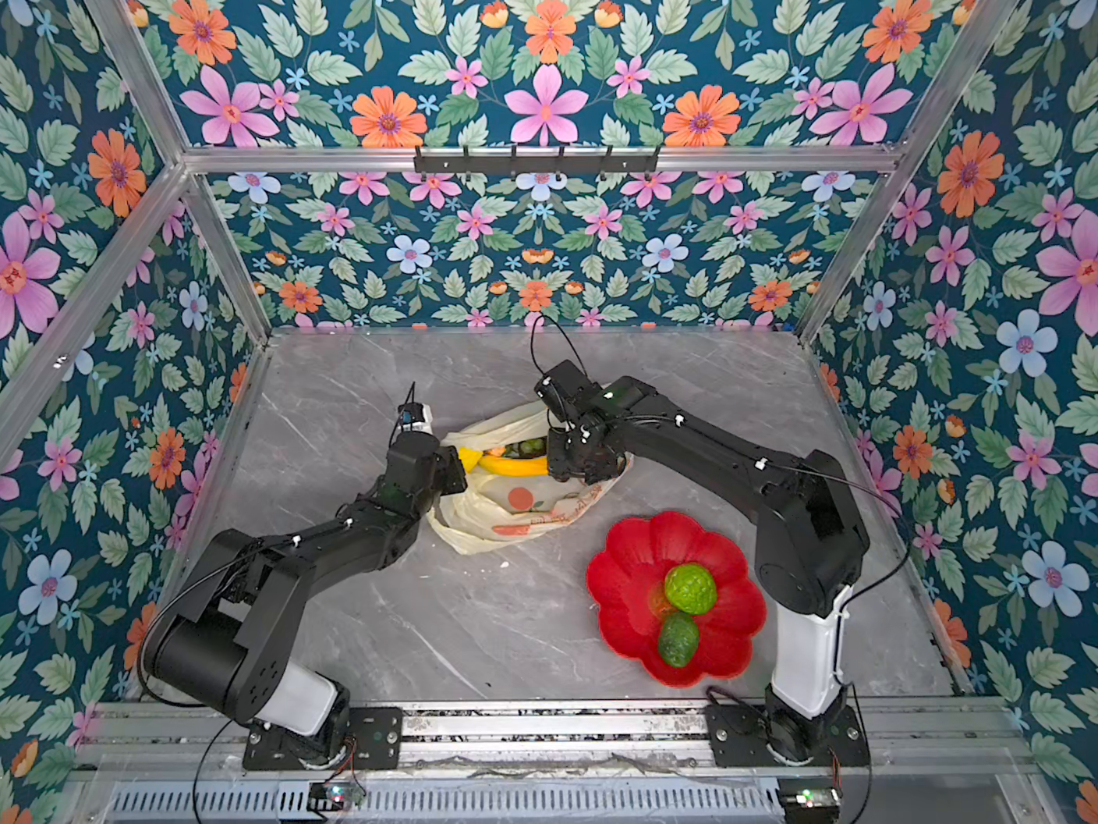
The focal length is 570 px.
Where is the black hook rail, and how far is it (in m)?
(610, 161), 0.935 m
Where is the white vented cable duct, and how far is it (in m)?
(580, 801), 0.716 m
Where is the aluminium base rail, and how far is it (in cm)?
(632, 744), 75.3 cm
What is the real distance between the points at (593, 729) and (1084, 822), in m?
0.58
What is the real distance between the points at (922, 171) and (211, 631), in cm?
116.9
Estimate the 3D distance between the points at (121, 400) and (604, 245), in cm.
85.7
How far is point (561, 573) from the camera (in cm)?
90.0
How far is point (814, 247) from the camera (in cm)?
110.8
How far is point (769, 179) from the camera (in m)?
1.00
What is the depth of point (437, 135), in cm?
93.4
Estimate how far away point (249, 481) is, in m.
1.01
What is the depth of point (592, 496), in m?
0.90
